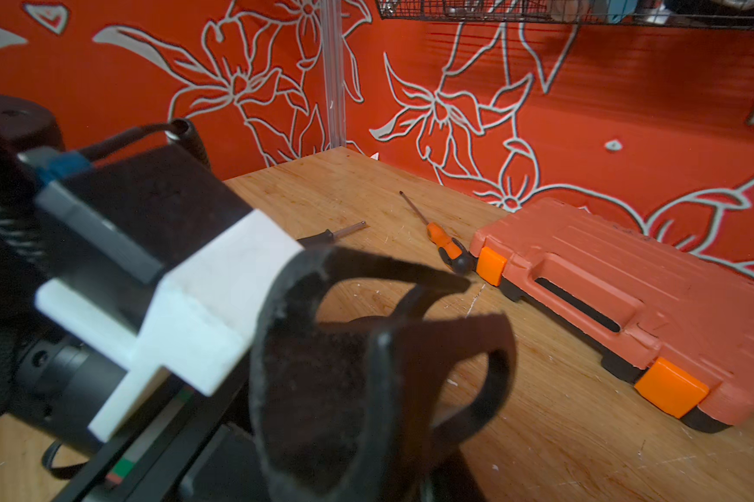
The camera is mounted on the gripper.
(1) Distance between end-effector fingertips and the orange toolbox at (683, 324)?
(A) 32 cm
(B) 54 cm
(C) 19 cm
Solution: A
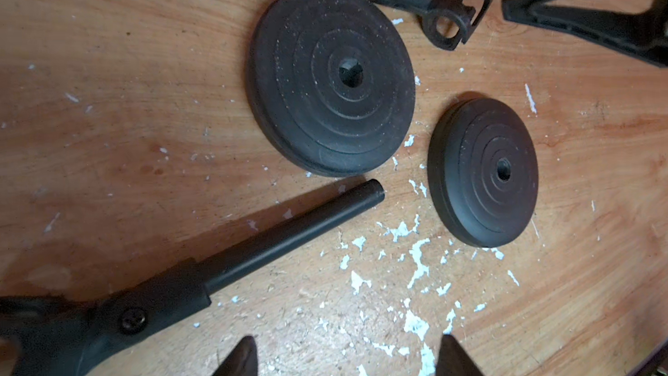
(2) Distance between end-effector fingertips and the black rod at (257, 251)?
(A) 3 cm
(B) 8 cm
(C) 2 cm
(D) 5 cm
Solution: B
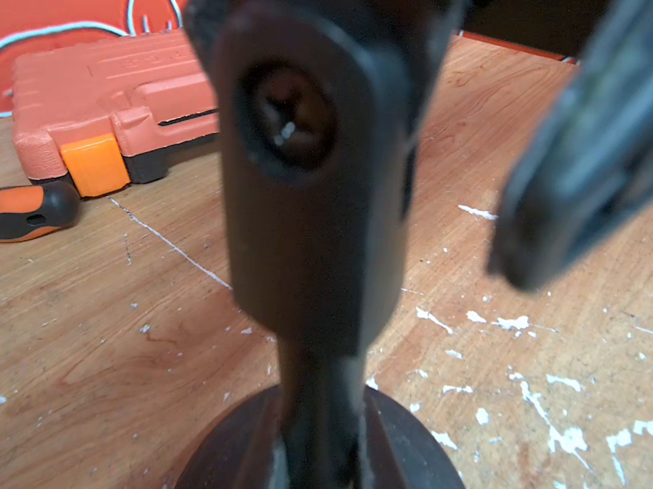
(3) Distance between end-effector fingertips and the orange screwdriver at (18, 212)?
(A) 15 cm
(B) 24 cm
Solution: B
